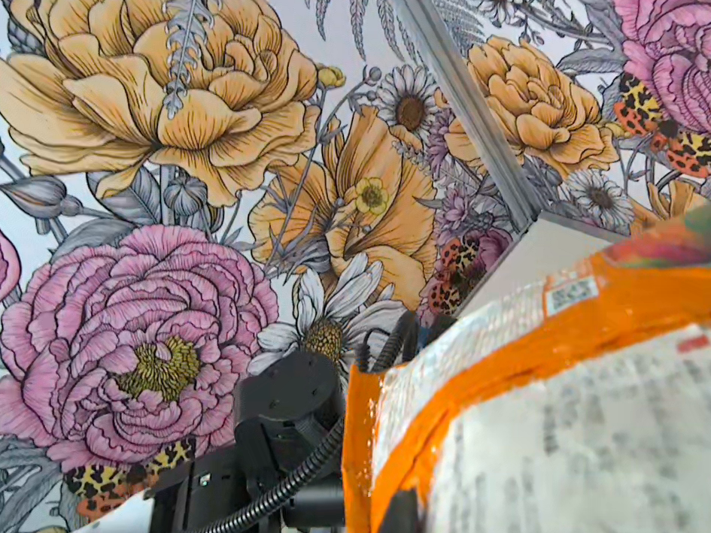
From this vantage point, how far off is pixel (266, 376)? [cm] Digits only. 36.5
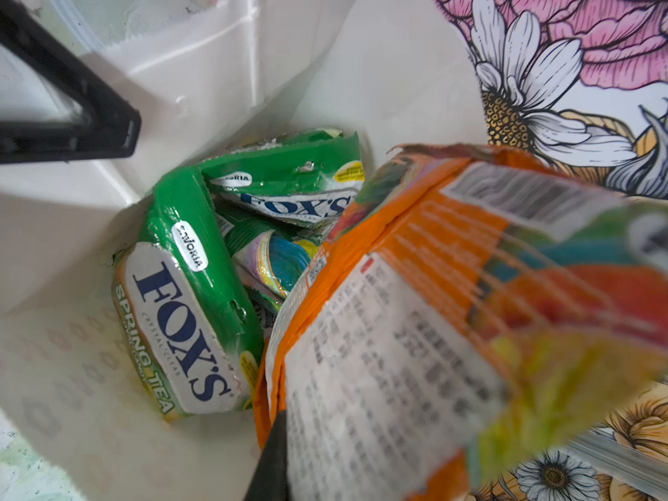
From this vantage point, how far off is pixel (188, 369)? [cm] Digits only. 13.4
